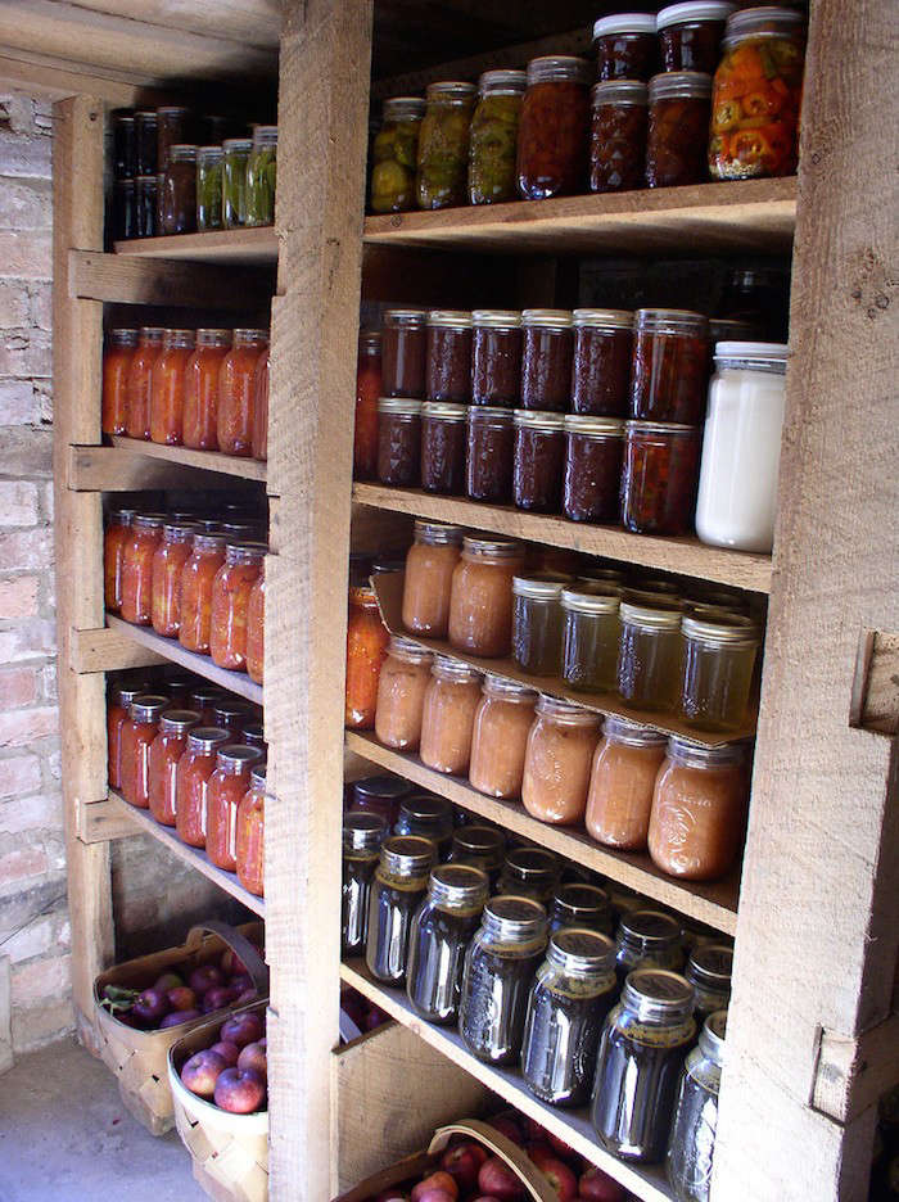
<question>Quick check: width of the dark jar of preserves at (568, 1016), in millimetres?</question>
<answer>Roughly 81 millimetres.</answer>
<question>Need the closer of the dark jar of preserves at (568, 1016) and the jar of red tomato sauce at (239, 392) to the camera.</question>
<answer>The dark jar of preserves is the nearer one.</answer>
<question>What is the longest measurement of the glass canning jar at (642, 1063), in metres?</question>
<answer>I make the glass canning jar at (642, 1063) about 0.195 metres.</answer>
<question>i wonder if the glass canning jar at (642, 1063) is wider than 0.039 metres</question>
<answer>yes</answer>
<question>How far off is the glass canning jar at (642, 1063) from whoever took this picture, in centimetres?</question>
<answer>That's 170.1 centimetres.</answer>
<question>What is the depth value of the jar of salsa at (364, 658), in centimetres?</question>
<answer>That's 201.3 centimetres.</answer>
